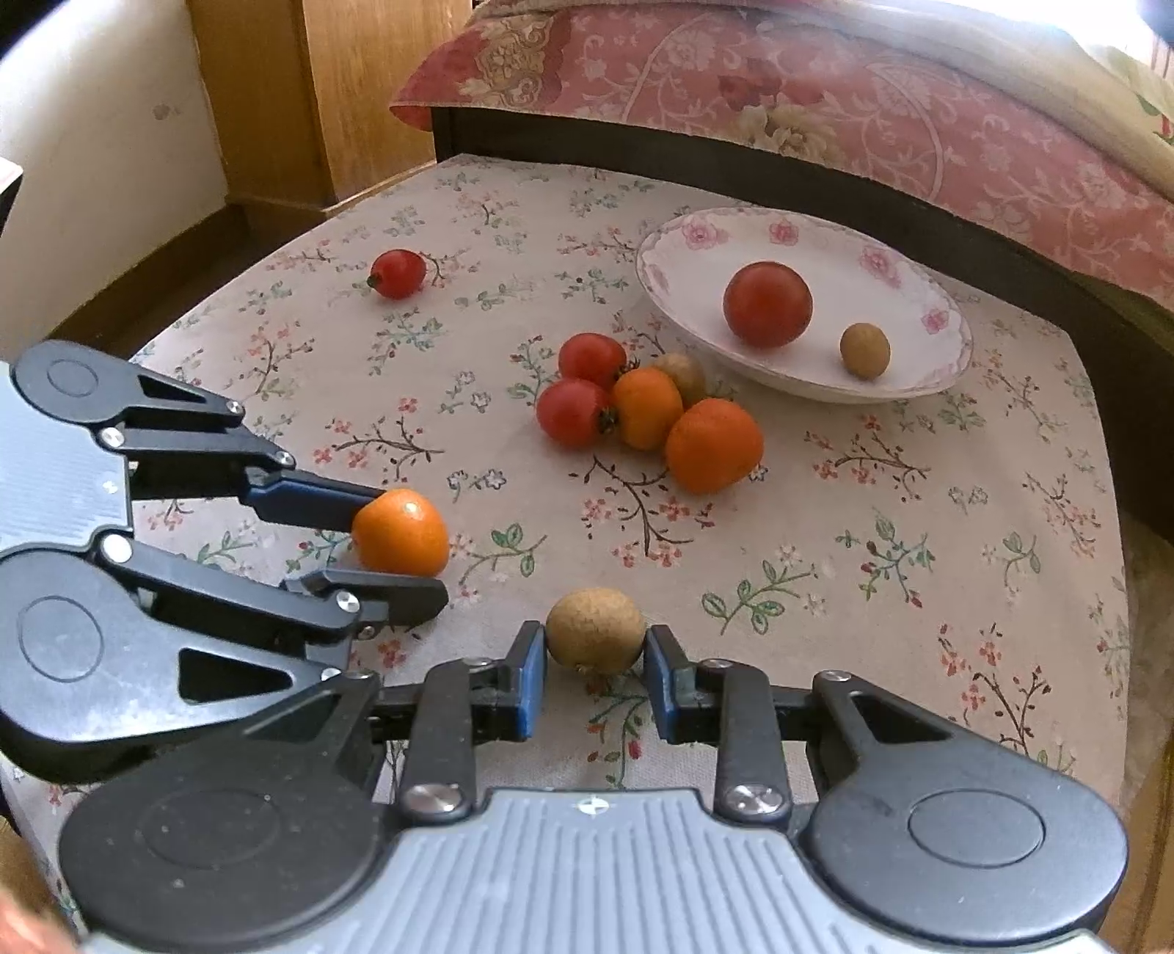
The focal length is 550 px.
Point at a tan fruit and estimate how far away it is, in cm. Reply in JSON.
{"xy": [594, 630], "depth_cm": 13.5}
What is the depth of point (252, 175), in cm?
76.9
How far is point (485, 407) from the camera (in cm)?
23.8
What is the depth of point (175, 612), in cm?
9.2
